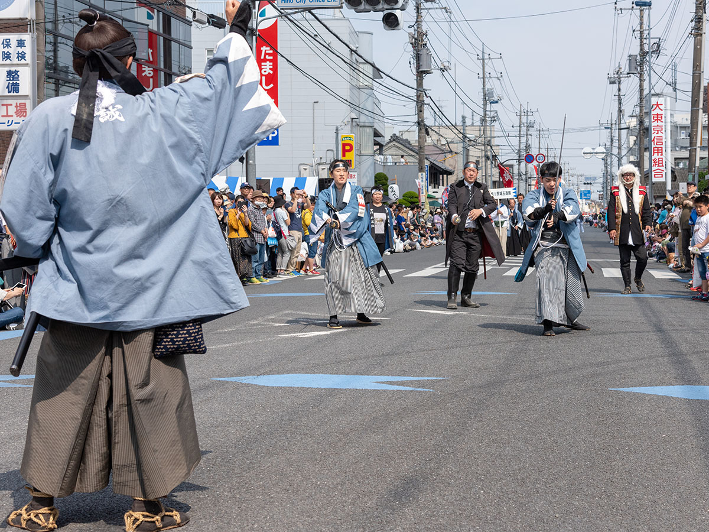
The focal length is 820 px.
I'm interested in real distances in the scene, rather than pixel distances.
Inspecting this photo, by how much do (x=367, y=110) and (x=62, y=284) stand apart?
5613 centimetres

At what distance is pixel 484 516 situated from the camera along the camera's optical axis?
10.6ft

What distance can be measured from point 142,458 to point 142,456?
0.04 ft

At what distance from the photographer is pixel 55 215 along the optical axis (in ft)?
9.78

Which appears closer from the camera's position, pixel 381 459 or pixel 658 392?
pixel 381 459

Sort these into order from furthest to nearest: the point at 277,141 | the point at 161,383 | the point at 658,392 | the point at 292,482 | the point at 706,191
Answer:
the point at 277,141 > the point at 706,191 > the point at 658,392 > the point at 292,482 > the point at 161,383

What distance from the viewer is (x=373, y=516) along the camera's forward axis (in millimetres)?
3223

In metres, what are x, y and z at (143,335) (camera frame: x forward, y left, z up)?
(3.02, 0.78, -0.26)

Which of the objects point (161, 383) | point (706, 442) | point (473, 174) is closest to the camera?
point (161, 383)

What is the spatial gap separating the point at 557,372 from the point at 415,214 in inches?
1102

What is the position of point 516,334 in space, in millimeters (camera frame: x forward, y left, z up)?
(8445, -1673, -707)

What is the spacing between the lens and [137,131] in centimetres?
299

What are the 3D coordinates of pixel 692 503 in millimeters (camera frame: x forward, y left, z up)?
(3387, -1402, -985)

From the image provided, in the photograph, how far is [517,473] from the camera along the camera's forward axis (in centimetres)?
378

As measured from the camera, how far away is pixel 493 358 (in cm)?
695

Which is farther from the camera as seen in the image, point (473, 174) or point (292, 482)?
point (473, 174)

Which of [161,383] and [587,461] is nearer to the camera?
[161,383]

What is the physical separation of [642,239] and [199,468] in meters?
10.6

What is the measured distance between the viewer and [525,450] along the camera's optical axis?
4.16 metres

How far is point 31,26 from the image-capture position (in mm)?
15734

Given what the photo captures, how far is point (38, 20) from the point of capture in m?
17.0

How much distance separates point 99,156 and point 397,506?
71.2 inches

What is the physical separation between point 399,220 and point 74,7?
1252 centimetres
